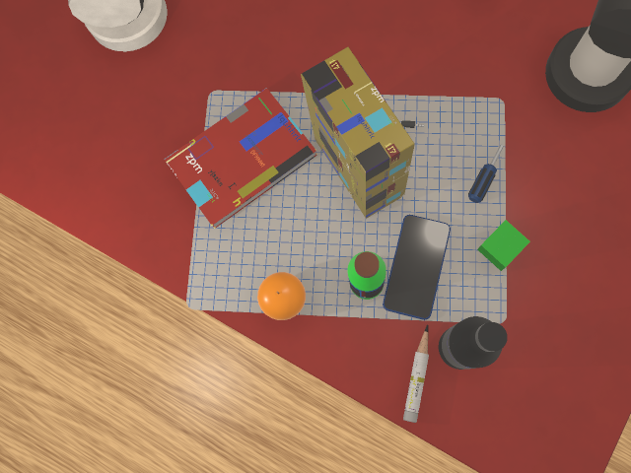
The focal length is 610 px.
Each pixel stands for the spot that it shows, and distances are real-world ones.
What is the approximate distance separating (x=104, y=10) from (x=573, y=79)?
0.694 metres

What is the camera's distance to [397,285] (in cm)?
86.9

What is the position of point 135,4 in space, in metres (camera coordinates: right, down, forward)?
(-0.262, -0.338, 0.905)

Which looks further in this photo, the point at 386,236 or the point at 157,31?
the point at 157,31

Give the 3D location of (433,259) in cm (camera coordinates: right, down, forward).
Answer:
(16.9, 3.3, 87.3)

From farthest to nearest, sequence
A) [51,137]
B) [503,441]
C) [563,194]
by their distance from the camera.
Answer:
[51,137] → [563,194] → [503,441]

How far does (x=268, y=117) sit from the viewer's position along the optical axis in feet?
3.060

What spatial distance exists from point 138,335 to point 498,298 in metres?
0.969

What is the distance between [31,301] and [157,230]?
81.2cm

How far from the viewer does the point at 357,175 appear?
0.764 metres

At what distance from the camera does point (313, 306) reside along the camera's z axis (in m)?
0.880

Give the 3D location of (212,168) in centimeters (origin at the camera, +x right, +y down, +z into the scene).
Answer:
(-15.3, -10.1, 92.1)

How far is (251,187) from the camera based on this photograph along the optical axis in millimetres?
910

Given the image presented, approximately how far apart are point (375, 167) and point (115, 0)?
476 mm

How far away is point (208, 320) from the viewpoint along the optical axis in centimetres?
151.5

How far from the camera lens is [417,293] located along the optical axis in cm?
86.4

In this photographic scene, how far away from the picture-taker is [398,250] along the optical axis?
0.880 m

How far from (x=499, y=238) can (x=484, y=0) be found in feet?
1.309

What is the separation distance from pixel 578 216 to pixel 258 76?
53.0cm

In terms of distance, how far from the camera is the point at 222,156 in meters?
0.925

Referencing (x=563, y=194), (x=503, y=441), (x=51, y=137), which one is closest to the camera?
(x=503, y=441)
